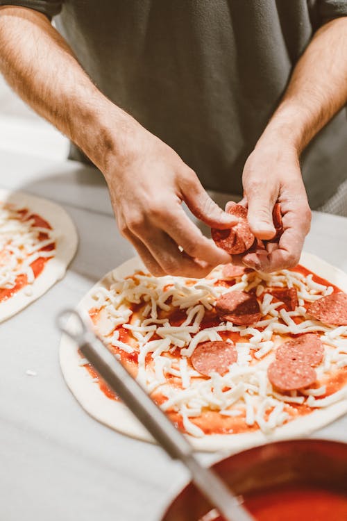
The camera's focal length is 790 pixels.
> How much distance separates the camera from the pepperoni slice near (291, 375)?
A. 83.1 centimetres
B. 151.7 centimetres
A.
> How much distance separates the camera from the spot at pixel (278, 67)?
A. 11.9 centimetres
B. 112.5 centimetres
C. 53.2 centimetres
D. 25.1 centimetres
B.
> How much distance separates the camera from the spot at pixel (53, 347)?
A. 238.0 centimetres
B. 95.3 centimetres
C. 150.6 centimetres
B.
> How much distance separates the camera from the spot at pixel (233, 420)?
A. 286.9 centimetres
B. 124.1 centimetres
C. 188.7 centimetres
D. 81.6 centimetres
D.
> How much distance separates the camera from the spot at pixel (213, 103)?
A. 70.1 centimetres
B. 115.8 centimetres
B.
